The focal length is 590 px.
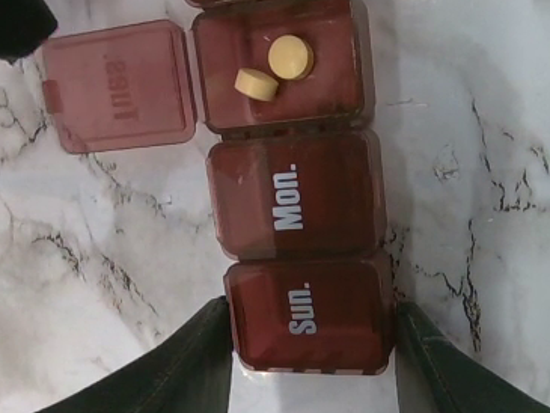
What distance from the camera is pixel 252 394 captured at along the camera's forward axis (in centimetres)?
17.5

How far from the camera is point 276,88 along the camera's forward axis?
0.130 meters

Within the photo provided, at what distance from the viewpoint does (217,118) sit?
0.138m

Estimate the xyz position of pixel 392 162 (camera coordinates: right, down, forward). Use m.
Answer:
(0.029, -0.011, 0.146)

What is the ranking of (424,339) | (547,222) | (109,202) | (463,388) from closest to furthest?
(463,388) → (424,339) → (547,222) → (109,202)

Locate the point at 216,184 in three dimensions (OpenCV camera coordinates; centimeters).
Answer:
(-1.3, -0.5, 14.0)

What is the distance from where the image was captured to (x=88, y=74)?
5.64 inches

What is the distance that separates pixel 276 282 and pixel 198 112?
4.5 centimetres

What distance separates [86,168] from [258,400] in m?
0.086

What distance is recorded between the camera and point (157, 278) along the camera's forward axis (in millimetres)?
180

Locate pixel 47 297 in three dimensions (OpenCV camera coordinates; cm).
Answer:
(-7.3, 3.0, 19.9)

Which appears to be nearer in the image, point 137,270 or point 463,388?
point 463,388

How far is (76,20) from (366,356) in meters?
0.122

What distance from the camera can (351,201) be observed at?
127 millimetres

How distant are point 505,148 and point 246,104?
0.061 metres

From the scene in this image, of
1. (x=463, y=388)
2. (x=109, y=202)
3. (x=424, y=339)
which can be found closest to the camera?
(x=463, y=388)

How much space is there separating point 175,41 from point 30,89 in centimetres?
6.8

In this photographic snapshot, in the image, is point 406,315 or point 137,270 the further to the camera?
point 137,270

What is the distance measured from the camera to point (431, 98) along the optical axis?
139 millimetres

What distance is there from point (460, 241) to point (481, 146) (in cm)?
2.4

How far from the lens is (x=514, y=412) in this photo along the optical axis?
7.6 centimetres

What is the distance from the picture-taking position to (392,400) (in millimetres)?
157

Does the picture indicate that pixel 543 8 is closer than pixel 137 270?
Yes
